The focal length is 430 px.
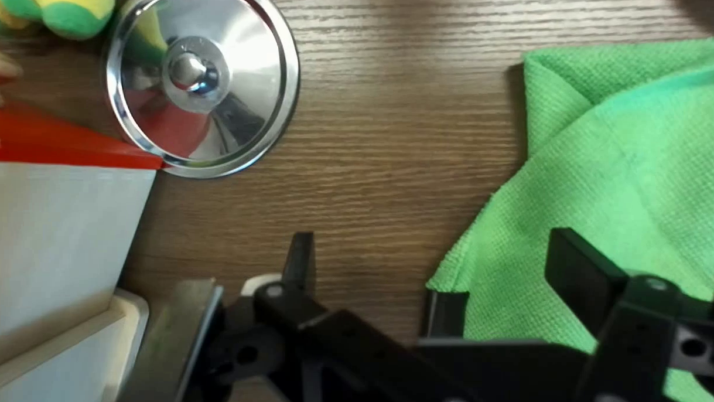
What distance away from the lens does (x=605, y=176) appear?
181 millimetres

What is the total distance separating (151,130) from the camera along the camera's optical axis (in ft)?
0.702

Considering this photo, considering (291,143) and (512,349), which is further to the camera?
(291,143)

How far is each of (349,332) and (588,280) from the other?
0.085 m

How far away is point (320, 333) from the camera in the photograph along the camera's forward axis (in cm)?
9.0

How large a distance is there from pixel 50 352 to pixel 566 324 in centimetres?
21.1

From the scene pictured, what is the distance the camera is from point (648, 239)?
18.4 centimetres

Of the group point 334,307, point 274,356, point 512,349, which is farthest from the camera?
point 334,307

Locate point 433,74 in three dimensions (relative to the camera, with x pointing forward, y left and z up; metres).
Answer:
(0.198, -0.035, 0.058)

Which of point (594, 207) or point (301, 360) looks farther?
point (594, 207)

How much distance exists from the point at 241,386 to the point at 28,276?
0.373ft

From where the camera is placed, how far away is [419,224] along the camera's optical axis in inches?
8.07

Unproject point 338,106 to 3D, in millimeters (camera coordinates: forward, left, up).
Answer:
(205, 9, 45)

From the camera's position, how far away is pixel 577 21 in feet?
0.616

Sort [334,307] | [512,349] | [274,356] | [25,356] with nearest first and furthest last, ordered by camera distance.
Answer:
1. [512,349]
2. [274,356]
3. [25,356]
4. [334,307]

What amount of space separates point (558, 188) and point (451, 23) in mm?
88

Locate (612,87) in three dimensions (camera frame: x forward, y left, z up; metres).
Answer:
(0.183, -0.110, 0.049)

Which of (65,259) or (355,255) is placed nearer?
(65,259)

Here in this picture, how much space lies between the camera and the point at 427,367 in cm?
7.7

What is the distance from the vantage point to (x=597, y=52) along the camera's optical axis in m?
0.181

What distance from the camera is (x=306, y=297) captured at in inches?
4.39

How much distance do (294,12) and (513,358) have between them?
0.178m

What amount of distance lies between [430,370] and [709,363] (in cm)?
8.8
